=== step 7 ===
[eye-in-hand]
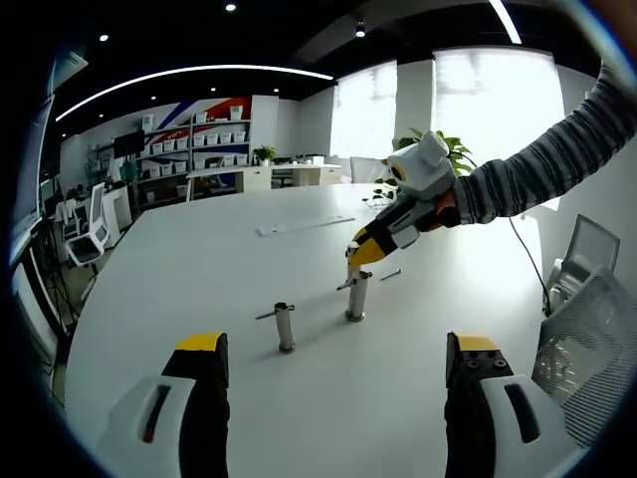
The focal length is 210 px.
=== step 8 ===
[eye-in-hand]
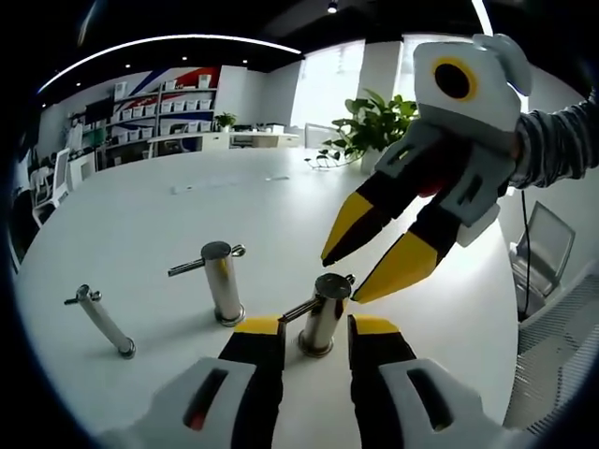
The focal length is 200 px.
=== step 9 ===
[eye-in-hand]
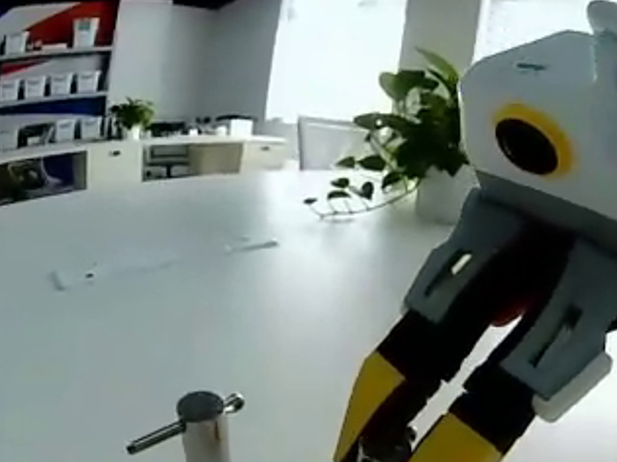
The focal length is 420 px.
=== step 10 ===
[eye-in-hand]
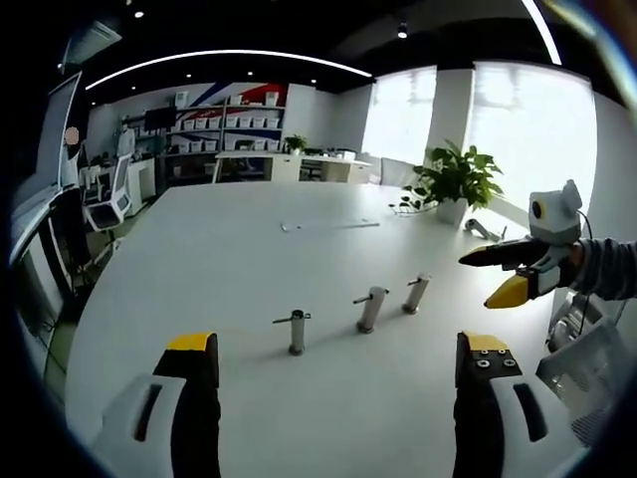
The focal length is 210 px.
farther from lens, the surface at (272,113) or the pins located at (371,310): the surface at (272,113)
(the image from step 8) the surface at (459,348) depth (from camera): 0.12 m
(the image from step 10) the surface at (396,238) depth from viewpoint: 0.57 m
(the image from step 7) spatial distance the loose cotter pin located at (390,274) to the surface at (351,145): 3.93 m
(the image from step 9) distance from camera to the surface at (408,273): 0.51 m
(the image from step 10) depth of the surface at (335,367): 0.21 m
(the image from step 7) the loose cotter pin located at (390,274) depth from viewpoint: 0.37 m
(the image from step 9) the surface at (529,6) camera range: 2.18 m
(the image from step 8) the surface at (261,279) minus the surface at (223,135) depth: -2.22 m
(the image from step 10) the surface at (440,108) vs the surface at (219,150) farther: the surface at (219,150)
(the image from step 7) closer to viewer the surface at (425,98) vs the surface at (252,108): the surface at (425,98)
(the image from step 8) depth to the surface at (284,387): 0.10 m
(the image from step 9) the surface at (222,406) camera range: 0.15 m
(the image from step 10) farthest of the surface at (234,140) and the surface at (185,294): the surface at (234,140)
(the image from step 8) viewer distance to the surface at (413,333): 0.14 m
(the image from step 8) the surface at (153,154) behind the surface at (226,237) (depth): 2.77 m
